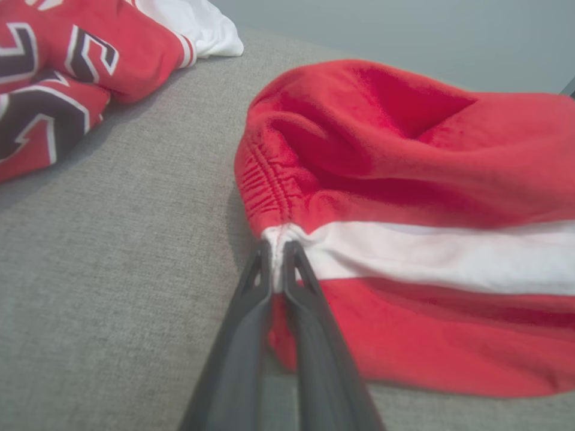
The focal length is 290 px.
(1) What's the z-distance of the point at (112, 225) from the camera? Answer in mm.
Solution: roughly 122 millimetres
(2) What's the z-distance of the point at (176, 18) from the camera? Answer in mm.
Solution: roughly 232 millimetres
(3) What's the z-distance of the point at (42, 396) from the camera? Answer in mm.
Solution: roughly 85 millimetres
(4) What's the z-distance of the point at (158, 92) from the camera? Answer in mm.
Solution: roughly 185 millimetres
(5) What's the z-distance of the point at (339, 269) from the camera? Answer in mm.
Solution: roughly 115 millimetres
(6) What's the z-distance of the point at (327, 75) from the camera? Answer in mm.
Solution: roughly 115 millimetres
